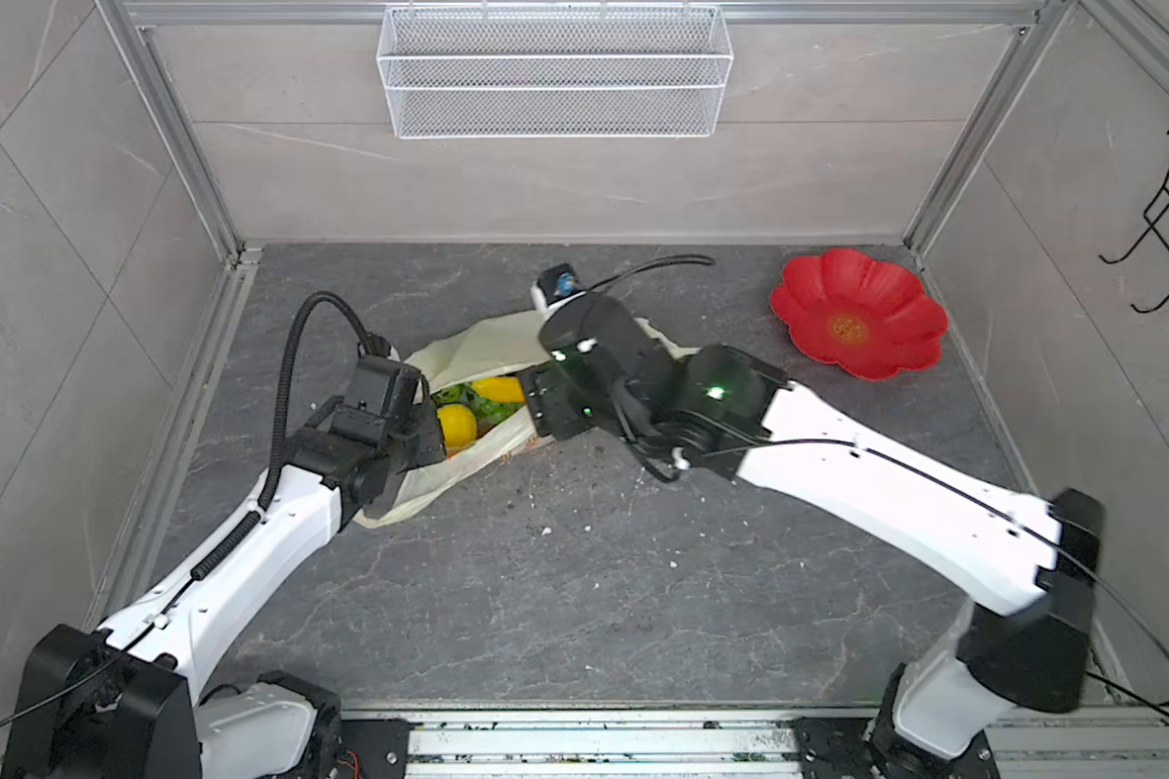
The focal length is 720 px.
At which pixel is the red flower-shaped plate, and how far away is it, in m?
(851, 309), 1.145 m
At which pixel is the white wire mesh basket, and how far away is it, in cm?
(438, 82), 95.5 cm
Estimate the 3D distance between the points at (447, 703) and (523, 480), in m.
0.272
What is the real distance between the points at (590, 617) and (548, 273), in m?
0.456
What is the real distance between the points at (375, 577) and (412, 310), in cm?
42.0
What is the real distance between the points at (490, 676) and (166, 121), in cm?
86.9
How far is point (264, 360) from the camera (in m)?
1.083
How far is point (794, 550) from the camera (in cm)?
89.8
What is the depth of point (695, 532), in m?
0.910
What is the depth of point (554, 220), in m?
1.240
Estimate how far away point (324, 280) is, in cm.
119.3
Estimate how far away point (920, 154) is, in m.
1.140
